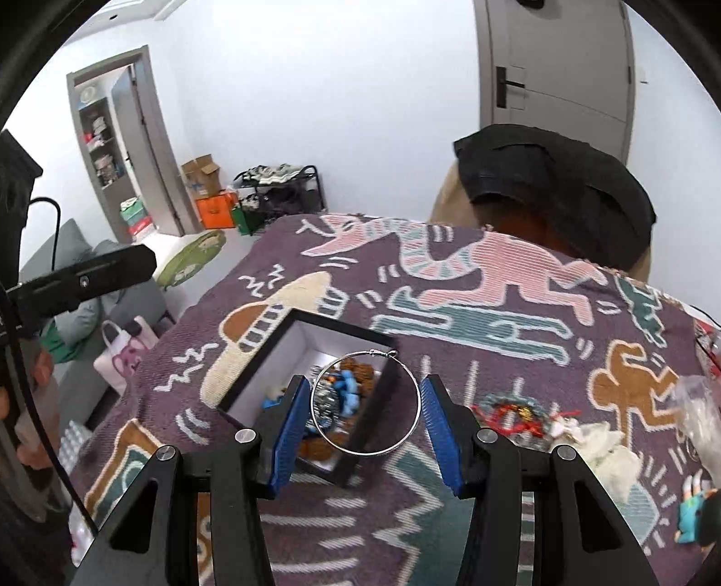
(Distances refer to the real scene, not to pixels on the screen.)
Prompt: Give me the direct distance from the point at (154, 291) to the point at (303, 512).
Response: around 61.5 in

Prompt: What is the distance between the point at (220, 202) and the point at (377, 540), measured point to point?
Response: around 99.3 in

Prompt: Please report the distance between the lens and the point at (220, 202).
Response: around 83.8 in

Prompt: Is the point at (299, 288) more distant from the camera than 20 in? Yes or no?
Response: no

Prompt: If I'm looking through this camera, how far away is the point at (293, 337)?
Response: around 9.9 in

